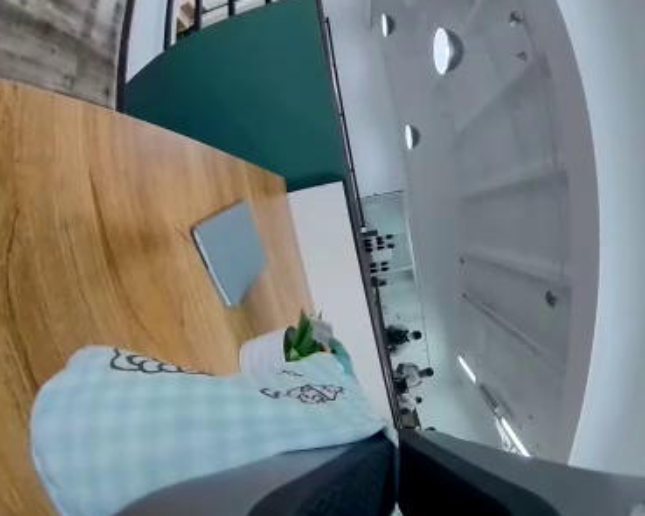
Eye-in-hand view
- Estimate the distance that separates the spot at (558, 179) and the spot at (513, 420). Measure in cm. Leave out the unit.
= 397
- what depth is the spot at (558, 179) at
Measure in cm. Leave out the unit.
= 214
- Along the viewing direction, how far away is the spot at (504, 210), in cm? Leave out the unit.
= 341
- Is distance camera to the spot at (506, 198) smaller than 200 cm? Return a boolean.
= false
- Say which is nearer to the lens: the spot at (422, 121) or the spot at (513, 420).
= spot at (513, 420)
